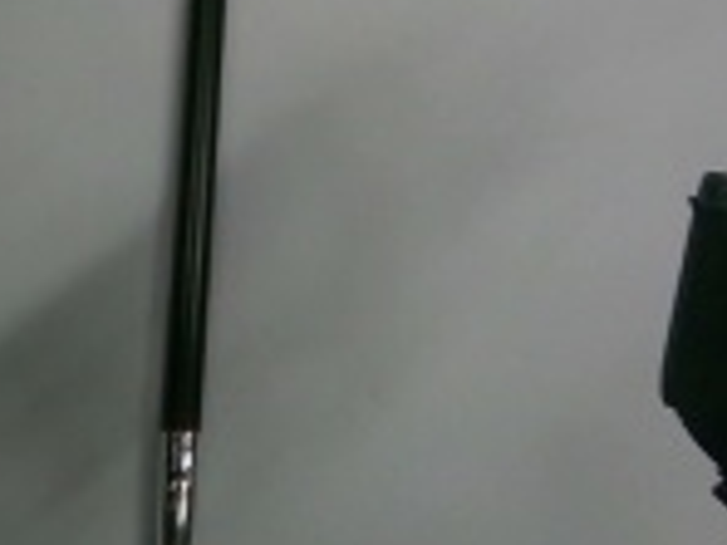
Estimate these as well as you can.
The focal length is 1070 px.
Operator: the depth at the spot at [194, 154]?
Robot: About 16.8 cm.
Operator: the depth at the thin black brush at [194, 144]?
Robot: About 16.9 cm.
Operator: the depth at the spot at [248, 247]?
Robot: About 17.1 cm.
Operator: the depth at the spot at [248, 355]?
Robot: About 17.1 cm.
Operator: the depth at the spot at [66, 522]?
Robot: About 16.1 cm.
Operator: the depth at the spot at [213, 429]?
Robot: About 16.8 cm.
